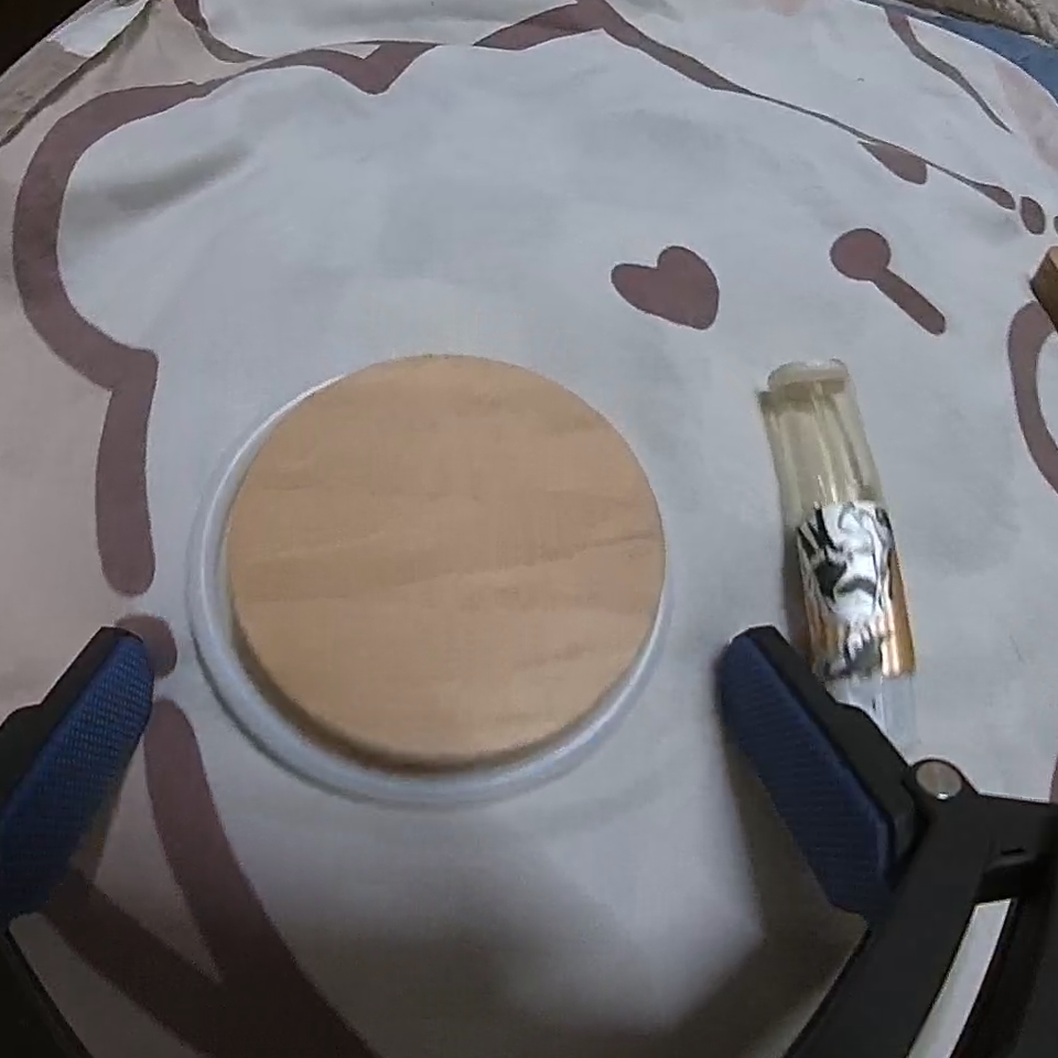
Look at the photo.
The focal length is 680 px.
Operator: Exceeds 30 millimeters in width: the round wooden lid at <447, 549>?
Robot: Yes
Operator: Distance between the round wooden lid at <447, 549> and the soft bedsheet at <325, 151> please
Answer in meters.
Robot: Roughly 0.117 meters
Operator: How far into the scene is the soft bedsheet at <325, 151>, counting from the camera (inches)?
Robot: Roughly 6.4 inches
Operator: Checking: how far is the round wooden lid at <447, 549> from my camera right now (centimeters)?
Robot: Roughly 9.5 centimeters
